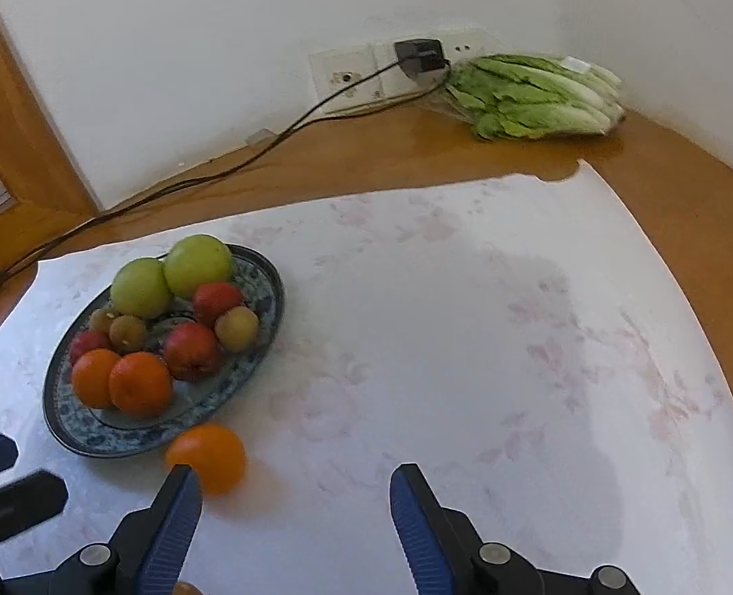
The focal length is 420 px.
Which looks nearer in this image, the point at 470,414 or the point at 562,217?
the point at 470,414

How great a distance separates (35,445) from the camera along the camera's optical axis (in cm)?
20.1

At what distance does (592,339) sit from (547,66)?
36.7 cm

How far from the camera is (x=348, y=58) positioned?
0.501 metres

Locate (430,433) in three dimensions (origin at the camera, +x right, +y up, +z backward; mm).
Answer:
(30, -59, -180)

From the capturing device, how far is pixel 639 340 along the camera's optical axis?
0.192 m

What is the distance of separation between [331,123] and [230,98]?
133mm

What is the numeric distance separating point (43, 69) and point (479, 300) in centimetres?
53.8

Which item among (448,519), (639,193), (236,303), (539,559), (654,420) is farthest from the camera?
(639,193)

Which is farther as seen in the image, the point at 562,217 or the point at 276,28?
the point at 276,28

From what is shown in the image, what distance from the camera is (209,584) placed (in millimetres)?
137

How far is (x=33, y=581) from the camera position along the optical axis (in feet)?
0.160

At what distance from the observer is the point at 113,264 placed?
353 mm

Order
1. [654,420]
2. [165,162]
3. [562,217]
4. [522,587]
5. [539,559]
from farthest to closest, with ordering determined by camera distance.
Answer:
1. [165,162]
2. [562,217]
3. [654,420]
4. [539,559]
5. [522,587]

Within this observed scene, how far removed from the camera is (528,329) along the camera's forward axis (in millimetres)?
213

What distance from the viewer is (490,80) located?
0.424 meters

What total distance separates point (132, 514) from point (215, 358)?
13.6 centimetres

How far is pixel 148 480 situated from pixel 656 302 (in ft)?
0.986

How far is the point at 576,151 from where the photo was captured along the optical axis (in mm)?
381

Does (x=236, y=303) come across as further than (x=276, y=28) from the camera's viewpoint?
No

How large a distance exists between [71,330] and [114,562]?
258mm

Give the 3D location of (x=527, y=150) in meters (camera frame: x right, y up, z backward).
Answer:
(0.166, 0.153, -0.389)

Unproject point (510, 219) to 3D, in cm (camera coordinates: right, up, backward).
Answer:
(10.3, 5.8, -28.6)
